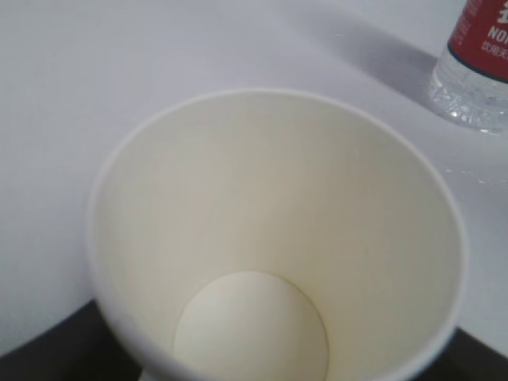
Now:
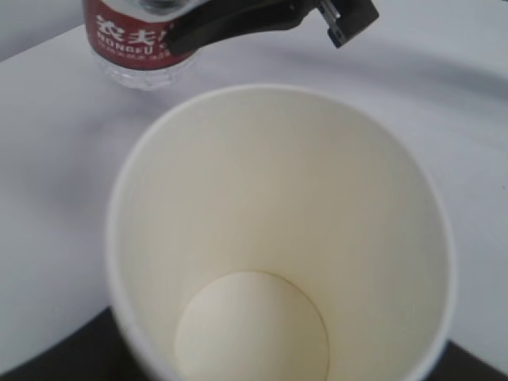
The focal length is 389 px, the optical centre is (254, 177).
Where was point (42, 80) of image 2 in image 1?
out of view
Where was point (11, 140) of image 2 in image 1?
out of view
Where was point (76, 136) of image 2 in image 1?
out of view
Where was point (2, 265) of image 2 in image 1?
[163, 40]
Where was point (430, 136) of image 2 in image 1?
out of view
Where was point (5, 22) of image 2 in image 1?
out of view
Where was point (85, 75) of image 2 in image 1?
out of view
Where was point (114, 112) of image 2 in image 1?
out of view
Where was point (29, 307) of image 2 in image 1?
[177, 64]
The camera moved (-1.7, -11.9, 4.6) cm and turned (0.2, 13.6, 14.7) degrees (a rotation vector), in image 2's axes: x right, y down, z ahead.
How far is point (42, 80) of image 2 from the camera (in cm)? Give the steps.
In image 1: out of view, so can't triangulate
Depth ≈ 34.5 cm
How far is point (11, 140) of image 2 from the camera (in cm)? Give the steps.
In image 1: out of view, so can't triangulate
Depth ≈ 28.6 cm
